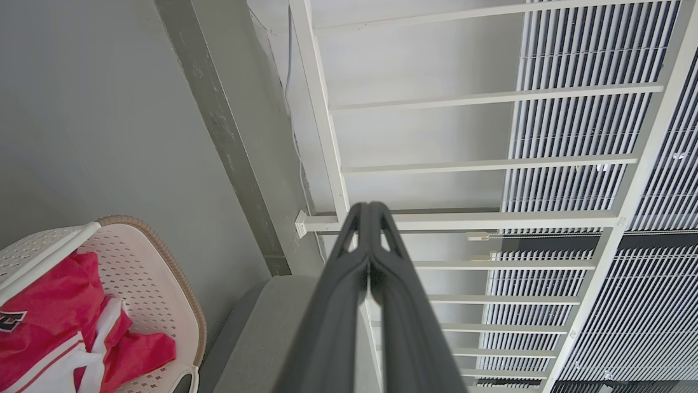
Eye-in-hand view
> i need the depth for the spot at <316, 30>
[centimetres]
roughly 68.9 cm
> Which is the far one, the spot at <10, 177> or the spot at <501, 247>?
the spot at <501, 247>
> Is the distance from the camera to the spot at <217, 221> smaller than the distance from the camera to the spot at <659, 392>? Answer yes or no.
yes
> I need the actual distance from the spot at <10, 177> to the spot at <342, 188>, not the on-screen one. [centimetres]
roughly 67.3 cm
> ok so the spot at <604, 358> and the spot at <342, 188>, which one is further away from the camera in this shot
the spot at <604, 358>
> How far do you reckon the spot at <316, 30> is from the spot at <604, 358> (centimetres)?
roughly 168.2 cm
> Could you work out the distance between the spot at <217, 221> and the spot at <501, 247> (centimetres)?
roughly 87.9 cm
